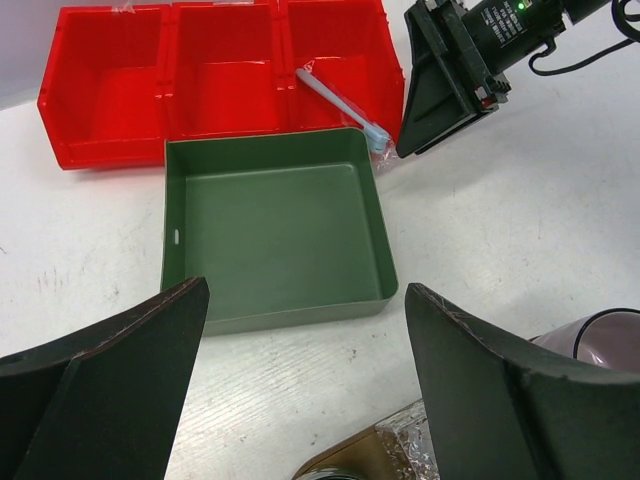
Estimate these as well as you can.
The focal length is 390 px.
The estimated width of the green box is 20.4 cm.
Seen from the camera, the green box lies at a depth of 41.9 cm.
